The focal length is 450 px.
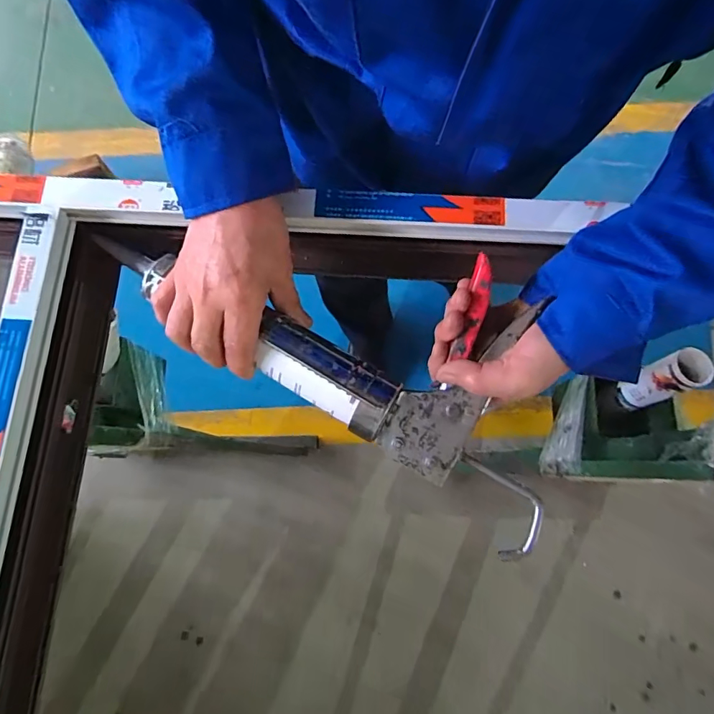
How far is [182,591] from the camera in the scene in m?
1.104

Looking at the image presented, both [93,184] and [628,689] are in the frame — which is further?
[628,689]

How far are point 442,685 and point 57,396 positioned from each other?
1.119 meters

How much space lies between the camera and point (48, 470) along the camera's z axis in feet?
1.243

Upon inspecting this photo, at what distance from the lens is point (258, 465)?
1.193 meters

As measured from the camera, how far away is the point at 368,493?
3.817 feet

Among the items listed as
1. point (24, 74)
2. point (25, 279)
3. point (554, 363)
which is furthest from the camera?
point (24, 74)

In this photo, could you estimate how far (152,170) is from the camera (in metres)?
1.282

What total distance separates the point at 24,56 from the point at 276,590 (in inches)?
80.78

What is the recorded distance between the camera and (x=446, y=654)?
3.581ft

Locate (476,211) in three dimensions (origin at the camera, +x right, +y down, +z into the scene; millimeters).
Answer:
(98, -120, 371)

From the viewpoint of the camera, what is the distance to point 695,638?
3.457ft

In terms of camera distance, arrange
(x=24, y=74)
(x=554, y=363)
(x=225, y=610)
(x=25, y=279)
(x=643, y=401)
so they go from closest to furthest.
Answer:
(x=554, y=363), (x=25, y=279), (x=643, y=401), (x=225, y=610), (x=24, y=74)

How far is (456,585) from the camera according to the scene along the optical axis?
1113 millimetres

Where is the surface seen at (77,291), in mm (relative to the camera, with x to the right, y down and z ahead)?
(-252, -59, 407)

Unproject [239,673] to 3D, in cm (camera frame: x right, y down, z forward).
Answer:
(-27.5, 74.0, 105.4)

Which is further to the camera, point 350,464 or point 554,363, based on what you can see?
point 350,464

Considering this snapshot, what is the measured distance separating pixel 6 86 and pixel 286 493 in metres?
1.772

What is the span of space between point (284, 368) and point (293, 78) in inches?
9.11

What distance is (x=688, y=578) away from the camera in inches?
45.37

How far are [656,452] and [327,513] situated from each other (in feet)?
2.762

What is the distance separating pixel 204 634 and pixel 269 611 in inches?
6.14
